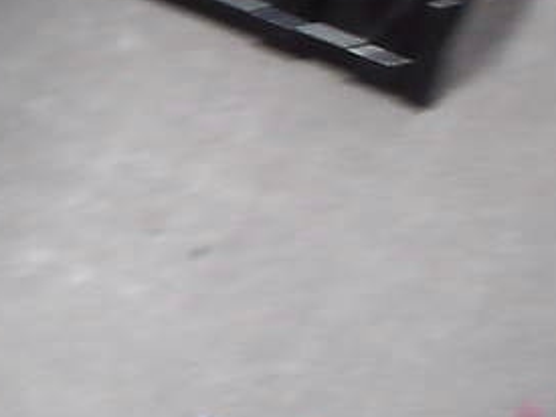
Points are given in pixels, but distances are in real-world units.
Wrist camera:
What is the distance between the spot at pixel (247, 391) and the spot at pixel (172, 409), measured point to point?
3cm
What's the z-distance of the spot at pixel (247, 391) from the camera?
39cm
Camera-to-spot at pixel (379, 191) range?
43cm
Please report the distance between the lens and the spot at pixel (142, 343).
40cm
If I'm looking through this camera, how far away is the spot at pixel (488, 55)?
46cm
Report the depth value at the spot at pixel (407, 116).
45cm
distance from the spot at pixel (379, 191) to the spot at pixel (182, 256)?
10cm
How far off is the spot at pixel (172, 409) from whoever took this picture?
39cm
